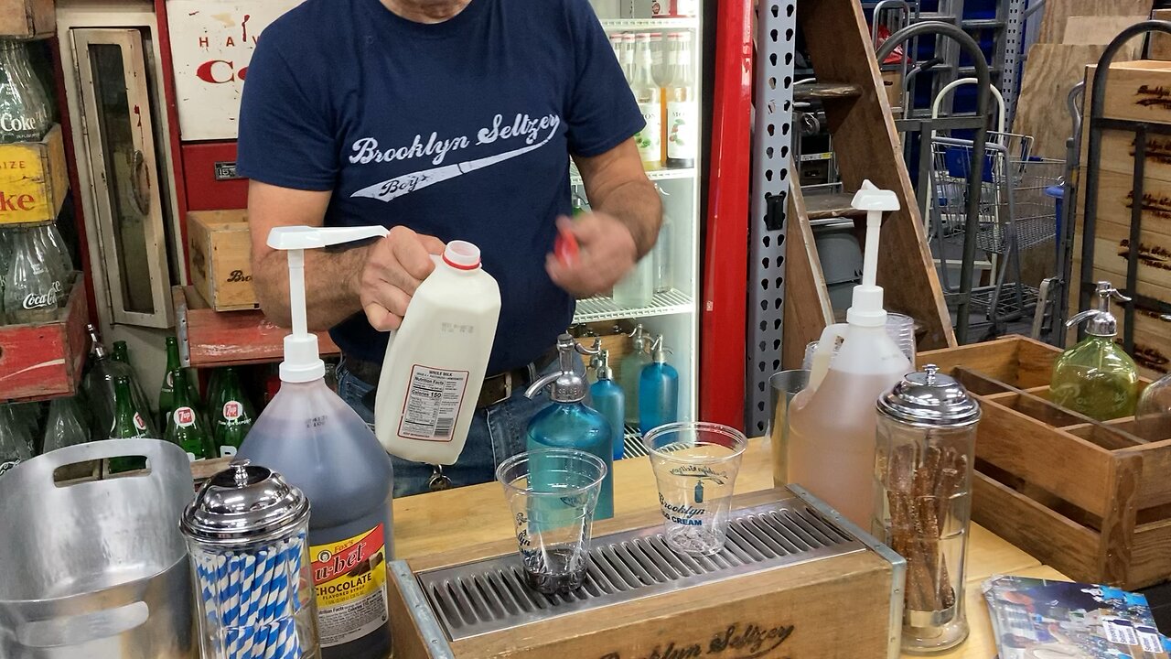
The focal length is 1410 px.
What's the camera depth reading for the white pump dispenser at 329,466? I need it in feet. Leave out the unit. 4.5
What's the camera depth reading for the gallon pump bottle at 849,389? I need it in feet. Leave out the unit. 5.1
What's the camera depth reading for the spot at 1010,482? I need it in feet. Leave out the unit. 5.8
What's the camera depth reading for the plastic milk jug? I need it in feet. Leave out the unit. 4.9
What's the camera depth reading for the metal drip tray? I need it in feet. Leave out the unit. 4.6
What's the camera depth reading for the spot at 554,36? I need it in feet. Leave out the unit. 6.5
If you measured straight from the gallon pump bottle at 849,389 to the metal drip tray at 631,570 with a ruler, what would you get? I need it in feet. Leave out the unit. 1.1
